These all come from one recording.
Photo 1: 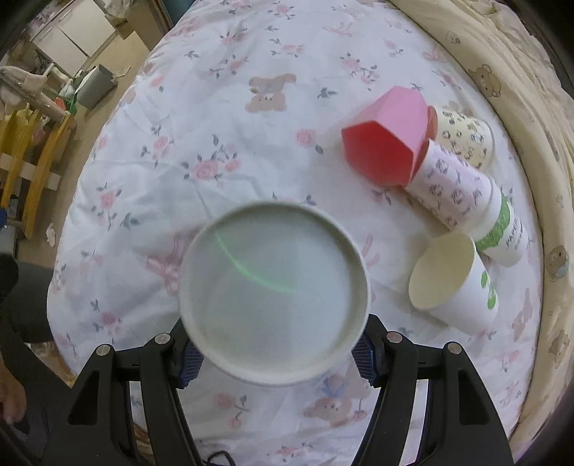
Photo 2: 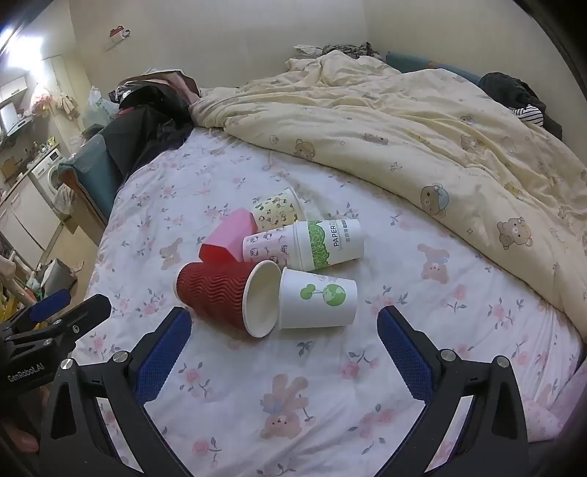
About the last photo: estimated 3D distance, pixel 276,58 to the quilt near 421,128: 49.3 inches
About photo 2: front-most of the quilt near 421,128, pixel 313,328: pixel 313,328
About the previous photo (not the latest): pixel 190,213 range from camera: 7.5 inches
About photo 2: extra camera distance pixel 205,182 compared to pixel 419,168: 7.6 inches
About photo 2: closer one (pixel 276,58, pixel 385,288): pixel 385,288
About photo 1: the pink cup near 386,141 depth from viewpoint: 5.3 inches
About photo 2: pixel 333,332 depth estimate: 9.8 inches
